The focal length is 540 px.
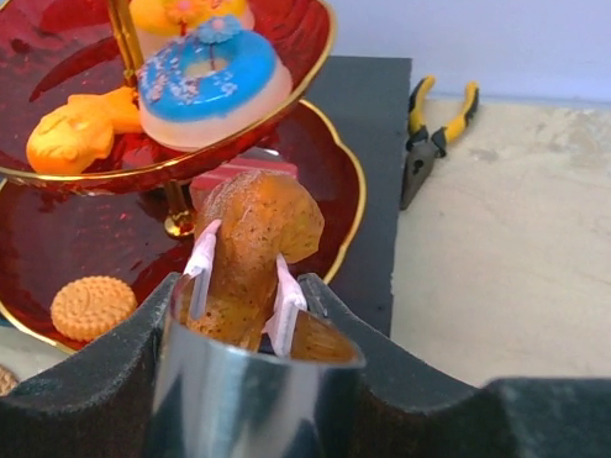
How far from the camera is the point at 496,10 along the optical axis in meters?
0.470

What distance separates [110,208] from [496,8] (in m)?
0.358

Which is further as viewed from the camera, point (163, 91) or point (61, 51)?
point (61, 51)

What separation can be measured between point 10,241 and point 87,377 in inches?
11.19

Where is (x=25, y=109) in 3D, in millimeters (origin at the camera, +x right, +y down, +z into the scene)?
(-138, -59, 250)

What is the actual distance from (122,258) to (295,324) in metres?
0.249

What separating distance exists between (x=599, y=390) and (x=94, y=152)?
8.95 inches

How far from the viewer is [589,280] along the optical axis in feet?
1.221

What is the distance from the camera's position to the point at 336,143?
1.161 feet

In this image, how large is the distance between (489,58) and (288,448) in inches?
19.37

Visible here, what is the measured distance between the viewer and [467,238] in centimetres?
39.9

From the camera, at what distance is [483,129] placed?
474 mm

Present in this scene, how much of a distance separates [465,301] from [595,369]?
81mm

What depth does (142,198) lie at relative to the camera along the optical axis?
370 mm

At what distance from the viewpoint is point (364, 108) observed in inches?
17.14

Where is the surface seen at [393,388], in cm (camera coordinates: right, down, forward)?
(1.2, 2.2, 7.4)

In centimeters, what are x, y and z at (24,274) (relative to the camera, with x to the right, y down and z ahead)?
(-16.8, 2.7, 30.3)

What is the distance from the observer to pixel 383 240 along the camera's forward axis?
0.346 meters

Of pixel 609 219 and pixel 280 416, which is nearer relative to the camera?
pixel 280 416

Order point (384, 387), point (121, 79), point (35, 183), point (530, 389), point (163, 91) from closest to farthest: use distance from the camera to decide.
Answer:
point (530, 389)
point (384, 387)
point (35, 183)
point (163, 91)
point (121, 79)

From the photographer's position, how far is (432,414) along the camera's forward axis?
4.6 centimetres

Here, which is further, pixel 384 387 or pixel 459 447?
pixel 384 387

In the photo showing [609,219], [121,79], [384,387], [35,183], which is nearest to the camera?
[384,387]
